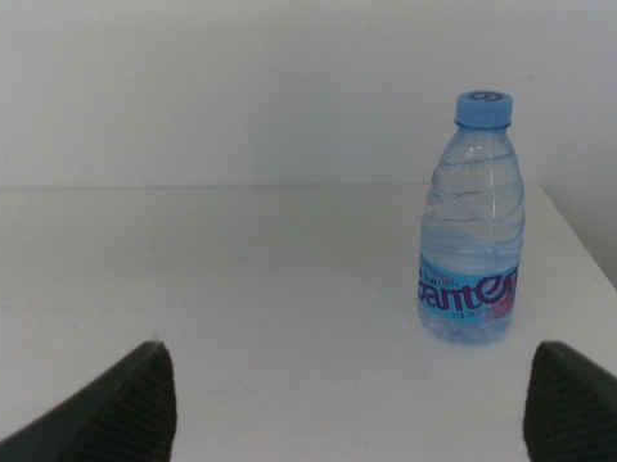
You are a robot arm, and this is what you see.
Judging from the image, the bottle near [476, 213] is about 7 inches long.
